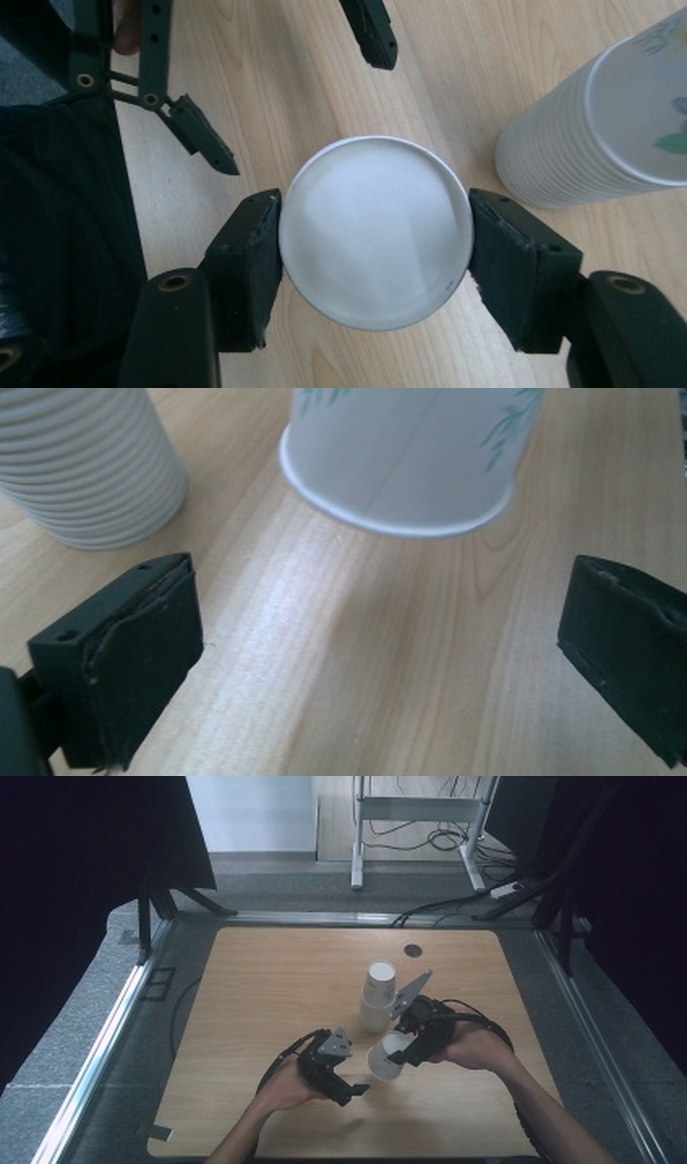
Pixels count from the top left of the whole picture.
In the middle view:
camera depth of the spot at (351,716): 15.6 centimeters.
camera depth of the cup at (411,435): 8.6 centimeters.
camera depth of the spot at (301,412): 9.6 centimeters.
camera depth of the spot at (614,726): 15.4 centimeters.
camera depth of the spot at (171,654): 7.7 centimeters.
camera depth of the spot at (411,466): 9.1 centimeters.
